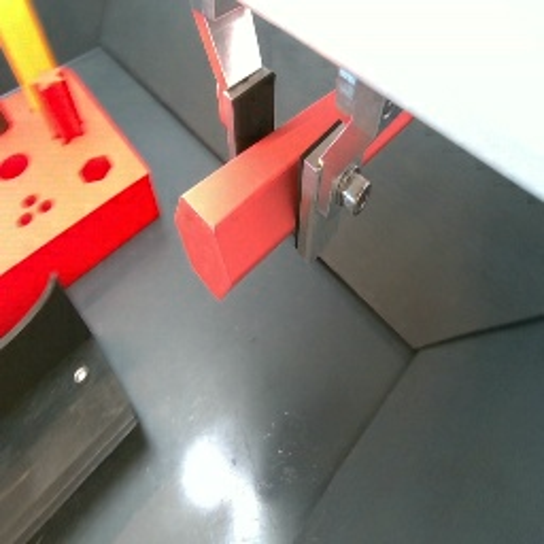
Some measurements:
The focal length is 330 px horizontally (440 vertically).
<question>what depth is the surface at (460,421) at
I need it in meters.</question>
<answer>0.221 m</answer>
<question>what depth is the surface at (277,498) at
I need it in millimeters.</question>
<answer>250 mm</answer>
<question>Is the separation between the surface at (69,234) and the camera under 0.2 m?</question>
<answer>No</answer>
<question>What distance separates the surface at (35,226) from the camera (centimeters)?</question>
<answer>31.8 cm</answer>
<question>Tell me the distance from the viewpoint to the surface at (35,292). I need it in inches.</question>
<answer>12.7 in</answer>
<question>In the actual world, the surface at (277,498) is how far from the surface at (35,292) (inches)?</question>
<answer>10.7 in</answer>
